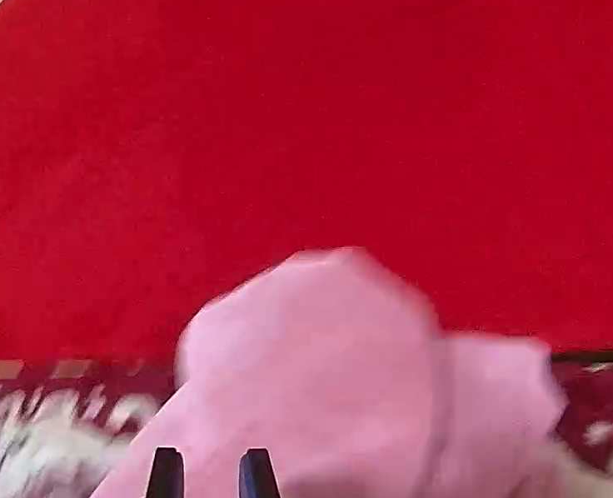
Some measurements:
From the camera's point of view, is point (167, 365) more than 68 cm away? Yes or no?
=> No
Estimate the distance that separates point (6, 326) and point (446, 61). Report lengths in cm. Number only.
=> 60.8
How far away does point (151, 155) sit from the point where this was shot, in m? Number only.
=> 0.490
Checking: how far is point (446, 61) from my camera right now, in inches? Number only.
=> 14.3
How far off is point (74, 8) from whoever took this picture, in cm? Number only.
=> 52.7
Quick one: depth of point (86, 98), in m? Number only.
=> 0.525
